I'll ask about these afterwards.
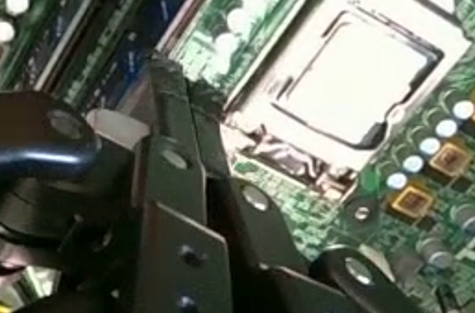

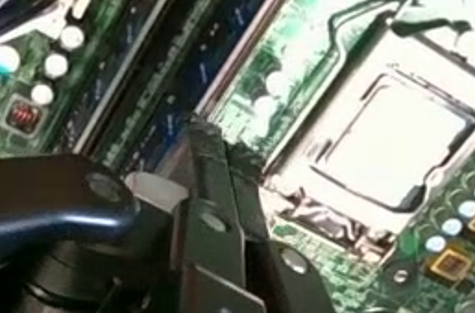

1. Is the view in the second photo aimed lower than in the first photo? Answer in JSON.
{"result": "no"}
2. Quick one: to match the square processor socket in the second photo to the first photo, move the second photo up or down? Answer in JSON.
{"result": "up"}
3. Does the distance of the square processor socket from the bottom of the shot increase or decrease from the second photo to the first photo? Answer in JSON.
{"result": "increase"}
